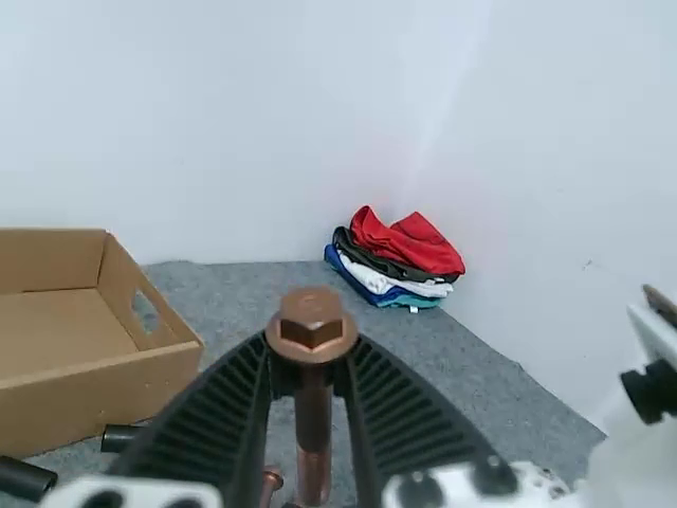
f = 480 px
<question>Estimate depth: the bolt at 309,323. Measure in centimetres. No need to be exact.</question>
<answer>10 centimetres, roughly.</answer>
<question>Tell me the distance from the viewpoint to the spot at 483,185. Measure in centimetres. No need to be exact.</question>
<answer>About 74 centimetres.</answer>
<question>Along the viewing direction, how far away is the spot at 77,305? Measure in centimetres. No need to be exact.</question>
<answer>I'd say 46 centimetres.</answer>
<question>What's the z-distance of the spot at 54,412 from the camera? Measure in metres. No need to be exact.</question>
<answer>0.30 metres, roughly.</answer>
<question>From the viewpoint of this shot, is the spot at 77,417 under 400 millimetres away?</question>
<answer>Yes.</answer>
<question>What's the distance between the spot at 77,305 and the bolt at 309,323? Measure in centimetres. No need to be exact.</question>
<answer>Close to 43 centimetres.</answer>
